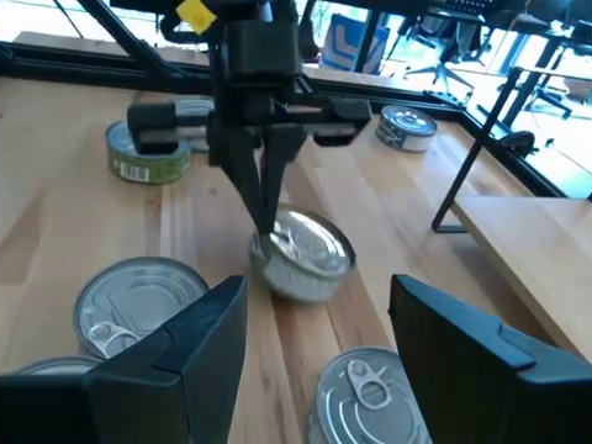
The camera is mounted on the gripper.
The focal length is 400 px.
Is the gripper going to be short of the silver tin at (72,364) even after moving 6 cm in the direction it points? Answer yes or no. -> yes
In image space from the wrist cam, does the gripper go up or down toward the silver tin at (72,364)? -> down
From the wrist camera's point of view, how high or low is the silver-lidded tin at (139,291) relative to the gripper's aim? -> down: 8.1 cm
What's the forward offset of the silver lid at (307,239) from the fingertips along the tool axis? -> about 19.9 cm
How far ahead along the tool axis is the silver-lidded tin at (139,291) from the TCP? -> about 13.8 cm
